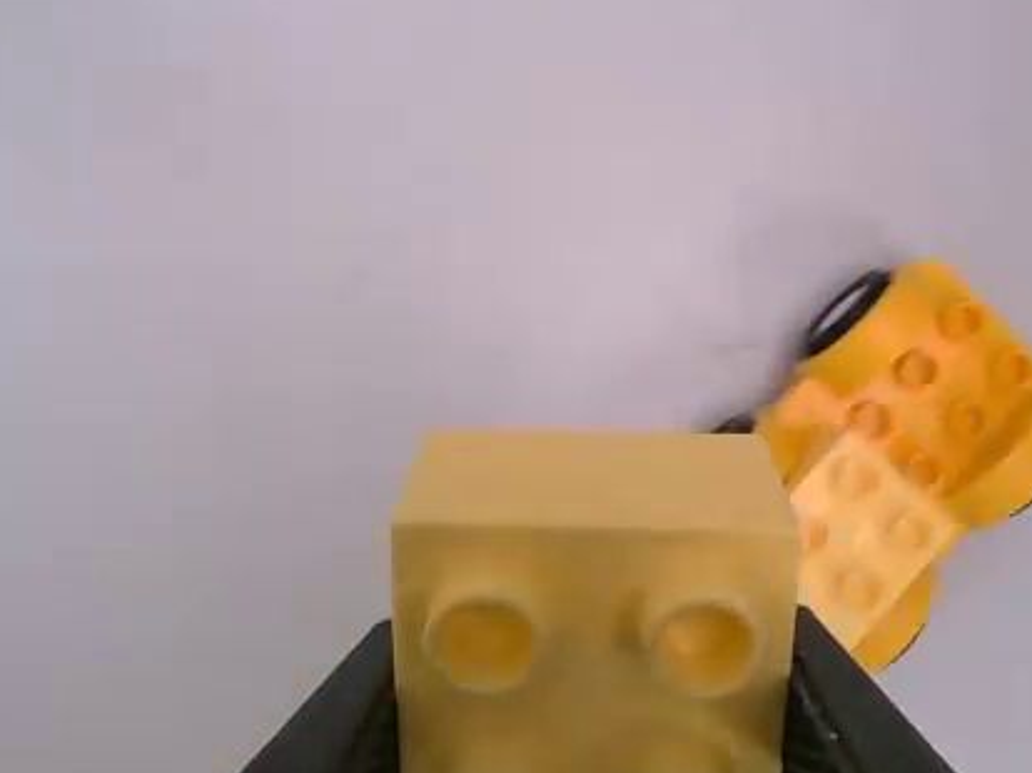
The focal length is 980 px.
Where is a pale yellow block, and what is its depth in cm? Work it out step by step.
Location: (597, 584)
Edges: (397, 663), (788, 663)
Apparent size = 788 − 397 = 391 px
Real size ≈ 3.2 cm
Depth = focal length × real size / apparent size = 980 × 3.2 / 391 = 8.0 cm
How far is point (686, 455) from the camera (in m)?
0.094
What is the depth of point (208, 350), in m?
0.234
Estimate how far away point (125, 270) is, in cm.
23.4
